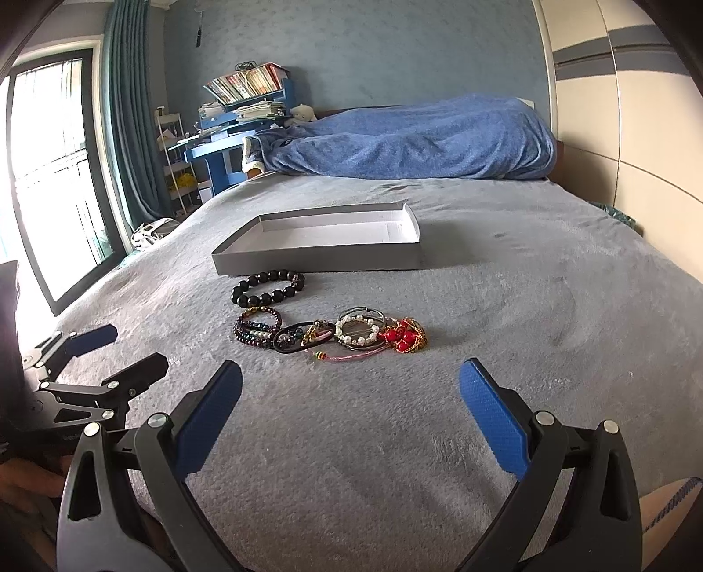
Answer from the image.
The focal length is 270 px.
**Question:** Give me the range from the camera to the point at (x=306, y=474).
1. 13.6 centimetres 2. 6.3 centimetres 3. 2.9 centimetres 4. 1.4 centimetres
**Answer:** 1.

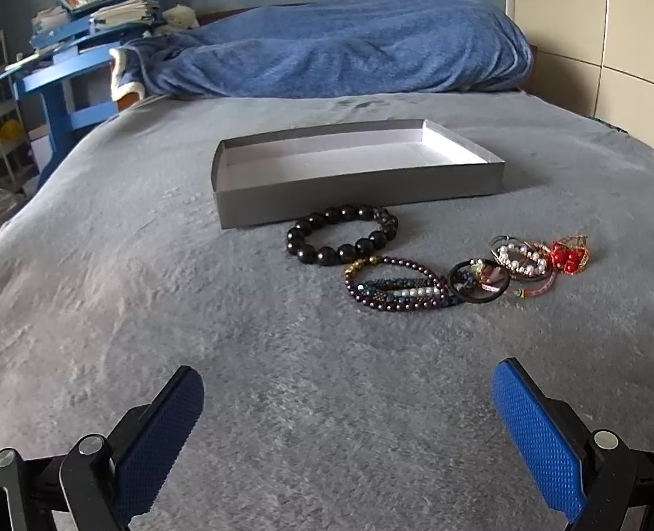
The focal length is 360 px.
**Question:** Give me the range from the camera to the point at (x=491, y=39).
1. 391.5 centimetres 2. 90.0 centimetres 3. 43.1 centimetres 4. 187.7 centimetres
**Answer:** 2.

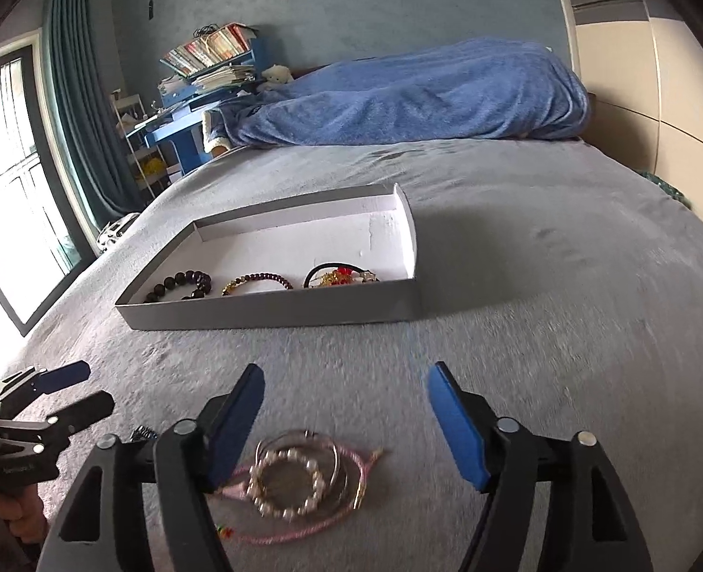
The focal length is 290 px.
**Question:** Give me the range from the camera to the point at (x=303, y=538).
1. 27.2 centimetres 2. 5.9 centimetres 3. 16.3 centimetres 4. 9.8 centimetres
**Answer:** 4.

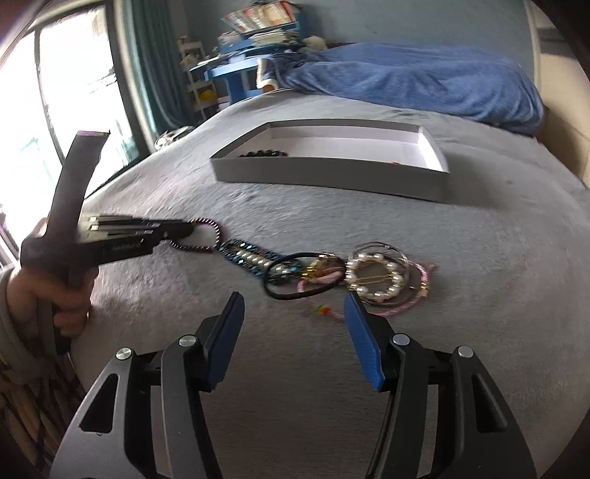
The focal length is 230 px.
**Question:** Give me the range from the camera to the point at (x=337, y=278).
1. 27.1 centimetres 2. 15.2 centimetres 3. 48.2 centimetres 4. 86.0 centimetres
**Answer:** 2.

